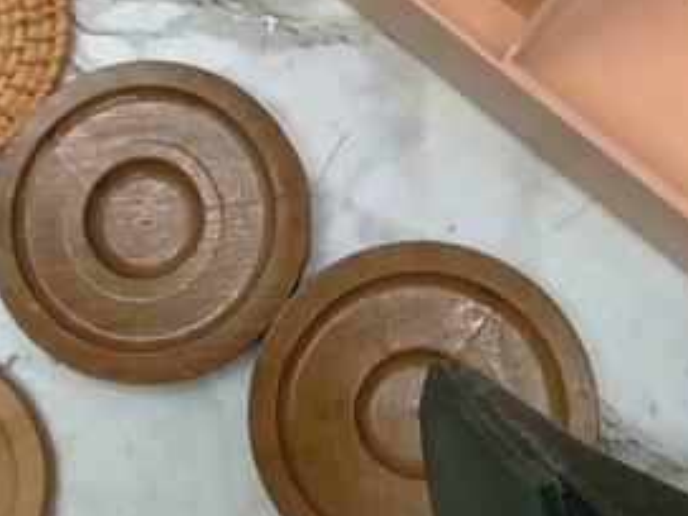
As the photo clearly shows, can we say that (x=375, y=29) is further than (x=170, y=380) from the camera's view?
Yes

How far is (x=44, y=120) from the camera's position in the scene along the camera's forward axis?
330mm

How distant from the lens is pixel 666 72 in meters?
0.317

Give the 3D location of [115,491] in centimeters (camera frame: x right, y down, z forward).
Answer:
(-7.6, 7.8, 32.4)

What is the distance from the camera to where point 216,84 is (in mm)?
332

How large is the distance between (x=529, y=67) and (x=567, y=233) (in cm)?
5.7

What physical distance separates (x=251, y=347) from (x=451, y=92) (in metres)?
0.109

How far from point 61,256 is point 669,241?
0.639ft

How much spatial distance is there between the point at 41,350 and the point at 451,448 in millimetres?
223

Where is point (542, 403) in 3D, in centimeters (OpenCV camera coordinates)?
(6.2, 4.6, 32.0)

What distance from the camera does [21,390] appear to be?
32.7 cm

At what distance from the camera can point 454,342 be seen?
0.322 meters

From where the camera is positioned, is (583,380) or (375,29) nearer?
(583,380)

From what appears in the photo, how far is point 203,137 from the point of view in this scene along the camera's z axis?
332mm

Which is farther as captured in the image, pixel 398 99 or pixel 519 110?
pixel 398 99

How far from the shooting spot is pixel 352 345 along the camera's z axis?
32.1 centimetres

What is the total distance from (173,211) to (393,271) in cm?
7.6

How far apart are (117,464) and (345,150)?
130mm

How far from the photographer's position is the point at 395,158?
0.339m

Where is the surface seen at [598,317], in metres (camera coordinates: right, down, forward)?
(0.081, 0.019, 0.331)

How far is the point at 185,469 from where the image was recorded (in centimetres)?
32.5
